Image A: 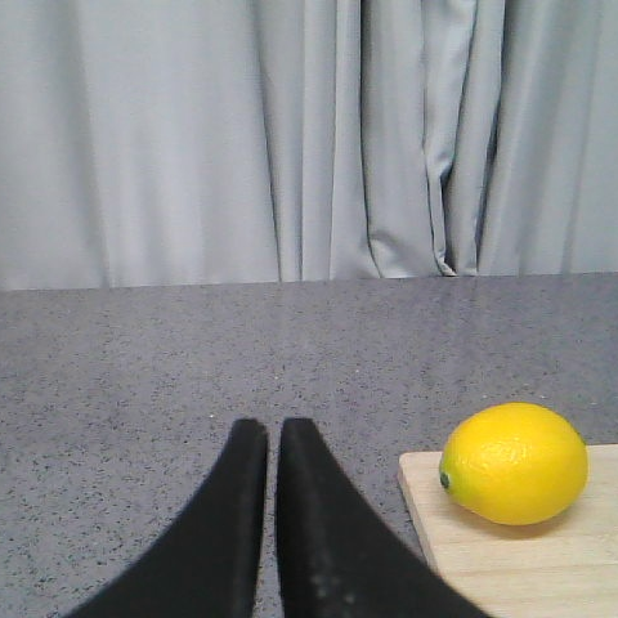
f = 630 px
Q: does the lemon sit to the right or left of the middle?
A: right
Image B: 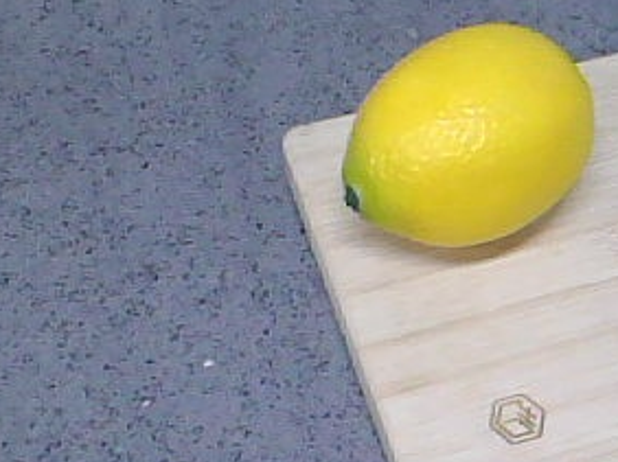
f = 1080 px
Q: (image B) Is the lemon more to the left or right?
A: right
